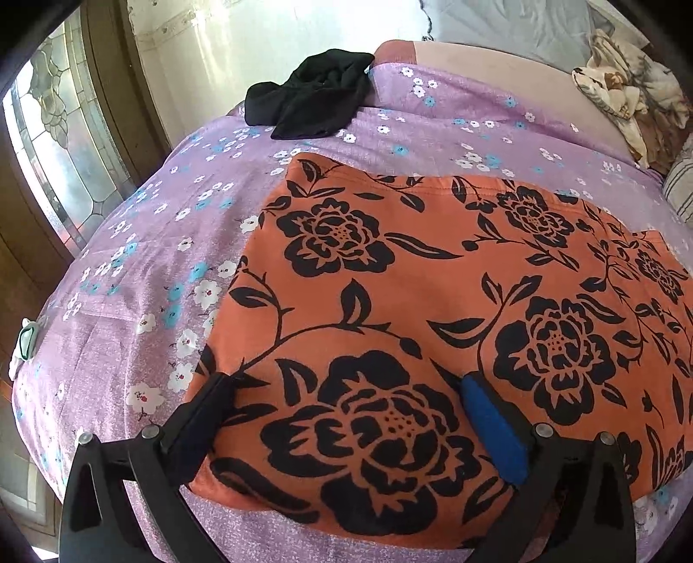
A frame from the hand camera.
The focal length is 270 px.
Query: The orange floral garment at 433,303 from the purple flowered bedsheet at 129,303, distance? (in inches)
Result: 9.5 in
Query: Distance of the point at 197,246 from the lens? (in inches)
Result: 8.5 in
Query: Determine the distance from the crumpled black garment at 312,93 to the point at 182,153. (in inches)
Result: 13.1 in
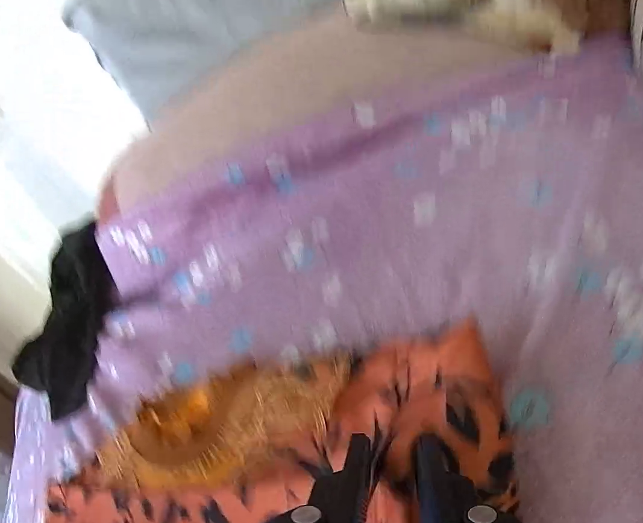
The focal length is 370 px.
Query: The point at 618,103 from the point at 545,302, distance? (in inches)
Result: 11.4 in
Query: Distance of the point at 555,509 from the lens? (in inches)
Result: 4.1 in
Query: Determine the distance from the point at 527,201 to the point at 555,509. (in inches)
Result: 8.4 in
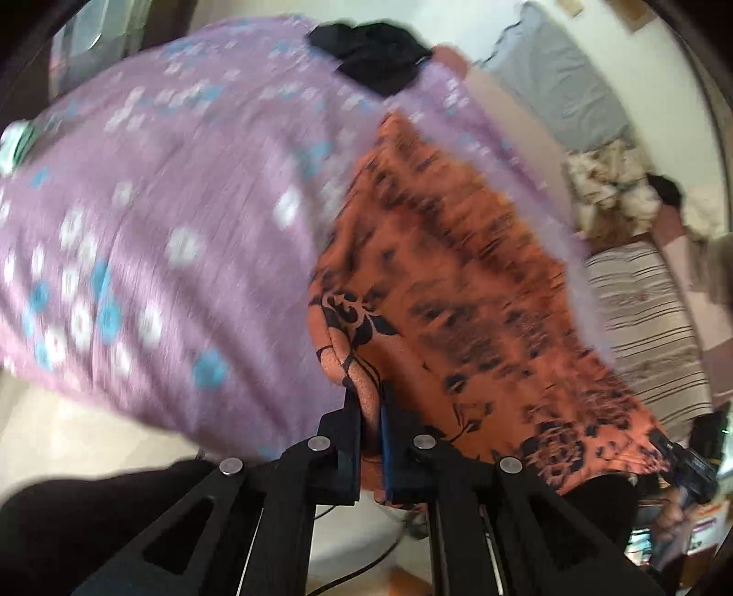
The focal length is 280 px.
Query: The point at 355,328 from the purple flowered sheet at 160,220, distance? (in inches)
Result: 5.6 in
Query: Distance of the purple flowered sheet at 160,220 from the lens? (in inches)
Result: 5.4 in
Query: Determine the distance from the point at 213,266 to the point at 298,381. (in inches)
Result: 3.3 in
